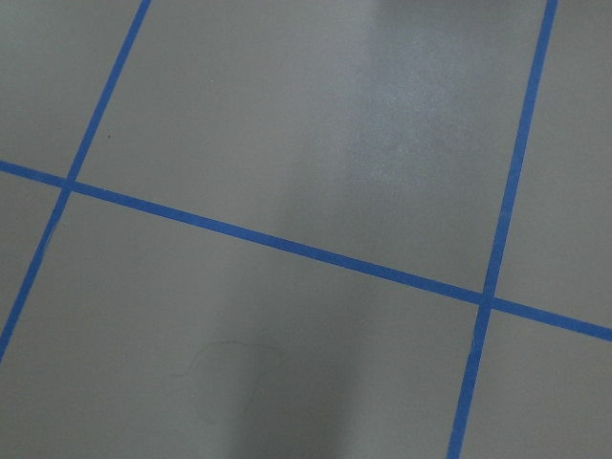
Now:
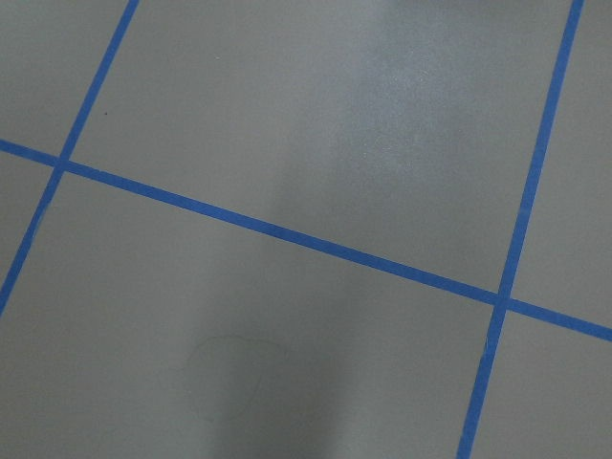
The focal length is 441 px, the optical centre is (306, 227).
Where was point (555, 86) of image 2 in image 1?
[530, 95]
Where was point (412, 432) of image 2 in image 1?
[405, 429]
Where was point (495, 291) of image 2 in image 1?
[480, 291]
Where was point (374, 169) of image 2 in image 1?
[361, 180]
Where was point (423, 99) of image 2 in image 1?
[405, 113]
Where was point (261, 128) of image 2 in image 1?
[254, 145]
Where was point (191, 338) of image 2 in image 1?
[193, 344]
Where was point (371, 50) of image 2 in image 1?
[355, 68]
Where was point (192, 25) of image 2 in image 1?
[188, 51]
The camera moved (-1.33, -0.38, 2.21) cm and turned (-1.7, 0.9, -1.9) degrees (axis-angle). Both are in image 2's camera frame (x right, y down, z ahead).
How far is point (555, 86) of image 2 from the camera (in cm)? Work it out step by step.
Same point in image 1: (530, 95)
Lens distortion: small
With the camera's turn undone = (530, 95) rotated by (1.7, -0.9, 1.9) degrees = (528, 89)
Shift in x = 528 − 555 = -27 px
Pixels from centre = 528 − 306 = 222 px
Depth = (focal length × move right − pixels from centre × move ahead) / shift = (441 × (-1.33) − 222 × 2.21) / (-27) = (-586.53 − 490.62) / (-27) = -1077.15 / (-27) = 39.9 cm
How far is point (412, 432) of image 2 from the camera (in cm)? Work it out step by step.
Same point in image 1: (405, 429)
Lens distortion: small
With the camera's turn undone = (405, 429) rotated by (1.7, -0.9, 1.9) degrees = (390, 416)
Shift in x = 390 − 412 = -22 px
Pixels from centre = 390 − 306 = 84 px
Depth = (focal length × move right − pixels from centre × move ahead) / shift = (441 × (-1.33) − 84 × 2.21) / (-22) = (-586.53 − 185.64) / (-22) = -772.17 / (-22) = 35.1 cm
